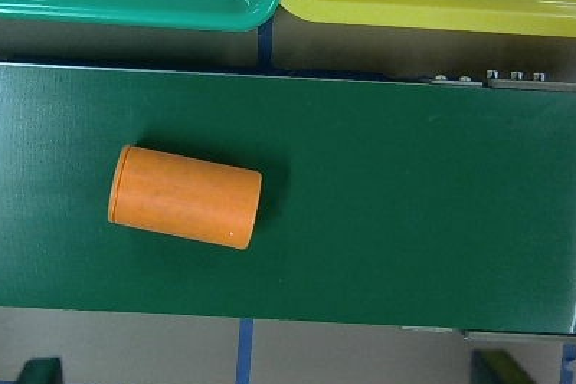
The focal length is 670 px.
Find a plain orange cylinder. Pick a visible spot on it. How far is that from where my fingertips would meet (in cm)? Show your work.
Where the fingertips would meet: at (262, 369), depth ≈ 16.0 cm
Plain orange cylinder: at (179, 196), depth ≈ 37.3 cm
Ahead = object depth − fingertip depth = 37.3 − 16.0 = 21.3 cm
Right of the fingertips ≈ -3.1 cm
Down from the fingertips ≈ -2.0 cm
Distance = √(ahead² + right² + down²) = √(21.3² + (-3.1)² + (-2.0)²) = 21.6 cm
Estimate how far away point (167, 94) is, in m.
0.40
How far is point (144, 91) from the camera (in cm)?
40.1
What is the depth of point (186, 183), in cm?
37.5
